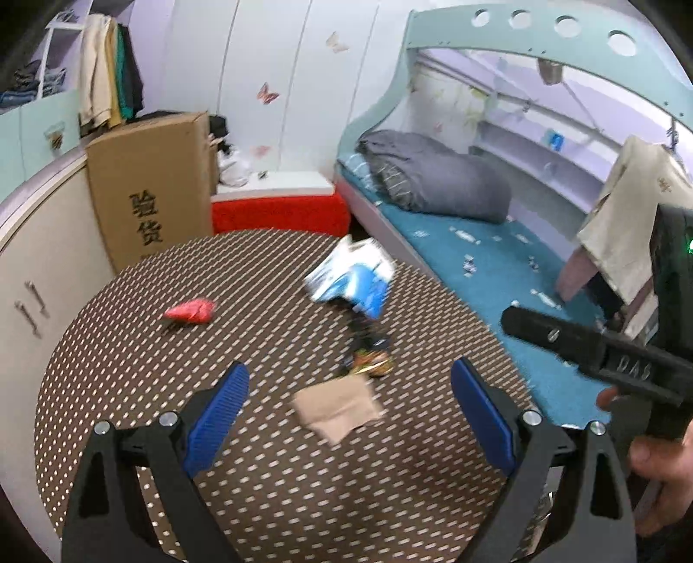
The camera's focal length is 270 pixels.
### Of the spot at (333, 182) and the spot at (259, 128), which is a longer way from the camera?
The spot at (333, 182).

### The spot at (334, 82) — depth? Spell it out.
Four feet.

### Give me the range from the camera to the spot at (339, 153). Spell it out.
Five feet.

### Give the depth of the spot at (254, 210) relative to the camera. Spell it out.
Four feet.

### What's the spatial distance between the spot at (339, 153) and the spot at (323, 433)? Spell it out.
Six feet.

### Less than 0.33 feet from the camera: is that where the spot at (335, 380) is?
Nope.

